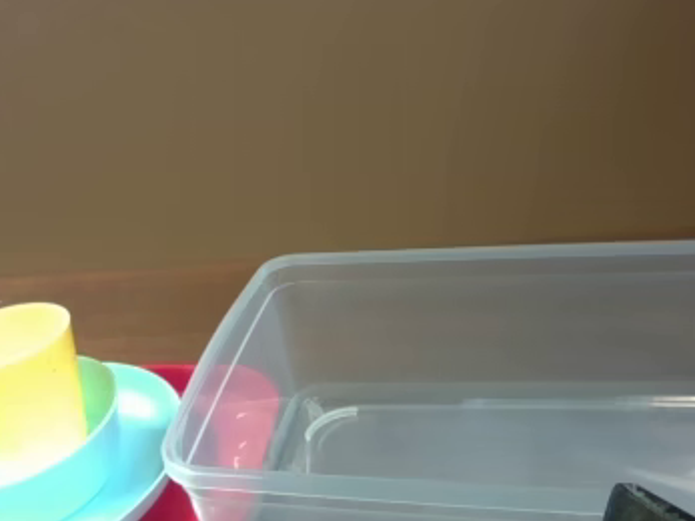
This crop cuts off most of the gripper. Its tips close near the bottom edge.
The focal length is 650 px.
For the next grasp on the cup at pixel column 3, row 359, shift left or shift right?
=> Left
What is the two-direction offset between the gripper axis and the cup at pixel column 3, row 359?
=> Left: 15.8 centimeters, then down: 11.9 centimeters
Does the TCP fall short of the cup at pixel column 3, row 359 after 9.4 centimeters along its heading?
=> Yes
